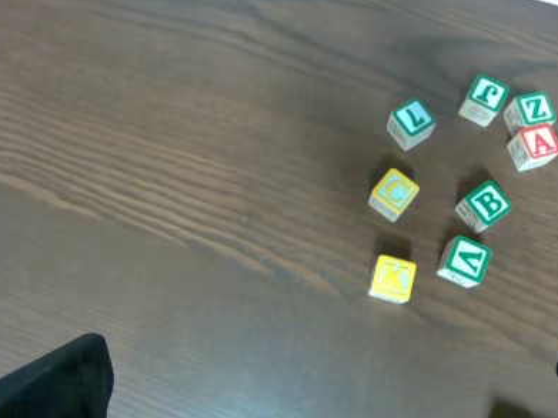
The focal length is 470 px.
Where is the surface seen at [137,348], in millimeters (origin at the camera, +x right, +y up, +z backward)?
(-111, -111, -387)

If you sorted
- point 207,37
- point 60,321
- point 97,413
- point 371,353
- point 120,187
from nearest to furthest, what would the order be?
point 97,413 → point 371,353 → point 60,321 → point 120,187 → point 207,37

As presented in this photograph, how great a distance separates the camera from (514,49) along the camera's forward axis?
433 mm

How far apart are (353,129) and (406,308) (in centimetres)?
16.8

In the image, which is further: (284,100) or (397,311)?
(284,100)

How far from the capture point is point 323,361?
1.218 feet

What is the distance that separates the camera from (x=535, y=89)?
1.378 ft

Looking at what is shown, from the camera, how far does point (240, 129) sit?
433mm

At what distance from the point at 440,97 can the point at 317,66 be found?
0.122 m

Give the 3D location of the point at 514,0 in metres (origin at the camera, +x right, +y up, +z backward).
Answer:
(0.244, 0.217, -0.449)

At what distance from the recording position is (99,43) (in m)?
0.470

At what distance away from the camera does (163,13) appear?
474 millimetres

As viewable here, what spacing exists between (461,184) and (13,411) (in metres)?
0.388

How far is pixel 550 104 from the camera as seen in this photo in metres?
0.383

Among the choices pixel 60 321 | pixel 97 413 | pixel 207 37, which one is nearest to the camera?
pixel 97 413

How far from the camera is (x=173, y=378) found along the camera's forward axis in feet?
1.240

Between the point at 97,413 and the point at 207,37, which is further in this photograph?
the point at 207,37

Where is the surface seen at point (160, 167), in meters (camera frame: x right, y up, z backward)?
(-0.104, 0.037, -0.428)

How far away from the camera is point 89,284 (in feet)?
1.326

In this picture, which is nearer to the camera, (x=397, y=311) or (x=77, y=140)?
(x=397, y=311)

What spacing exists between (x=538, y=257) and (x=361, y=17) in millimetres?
285

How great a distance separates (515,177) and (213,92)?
0.291 metres

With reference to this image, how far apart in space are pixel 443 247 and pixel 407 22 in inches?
9.12
